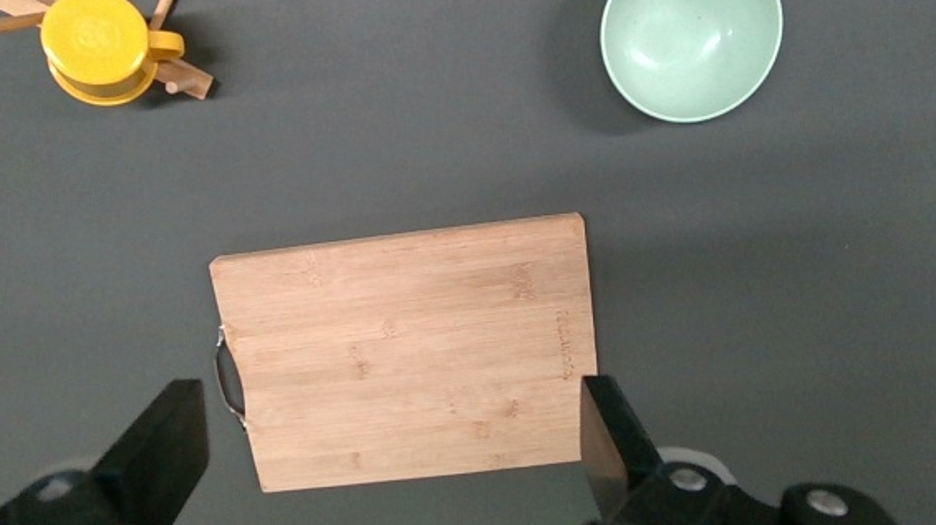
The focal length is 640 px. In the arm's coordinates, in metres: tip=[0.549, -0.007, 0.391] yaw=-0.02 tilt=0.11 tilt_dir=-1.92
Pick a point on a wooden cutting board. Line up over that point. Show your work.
Wooden cutting board: pixel (418, 355)
Where the gripper would land: (439, 159)
Error right in the picture ≈ -0.022 m
Error up in the picture ≈ -0.178 m
Picture right, in the arm's axes = (cos(yaw), sin(yaw)) = (cos(-0.02), sin(-0.02)) = (1.000, -0.020)
Picture up, in the arm's axes = (-sin(yaw), cos(yaw)) = (0.020, 1.000)
Move = error right × picture right + error up × picture up = -0.022 × (1.000, -0.020) + (-0.178) × (0.020, 1.000) = (-0.026, -0.178) m
New position = tip + move = (0.549, -0.007) + (-0.026, -0.178) = (0.523, -0.185) m
Distance to move = √((-0.026)² + (-0.178)²) = 0.180 m
Lined up before the move (within 0.02 m)? 0.180 ≥ 0.02, so no
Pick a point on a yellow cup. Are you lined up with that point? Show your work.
Yellow cup: pixel (105, 53)
Where the gripper would land: (439, 159)
Error right in the picture ≈ -0.227 m
Error up in the picture ≈ 0.095 m
Picture right, in the arm's axes = (cos(yaw), sin(yaw)) = (cos(-0.02), sin(-0.02)) = (1.000, -0.020)
Picture up, in the arm's axes = (-sin(yaw), cos(yaw)) = (0.020, 1.000)
Move = error right × picture right + error up × picture up = -0.227 × (1.000, -0.020) + 0.095 × (0.020, 1.000) = (-0.225, 0.100) m
New position = tip + move = (0.549, -0.007) + (-0.225, 0.100) = (0.324, 0.093) m
Distance to move = √((-0.225)² + 0.100²) = 0.246 m
Lined up (within 0.02 m)? 0.246 ≥ 0.02, so no
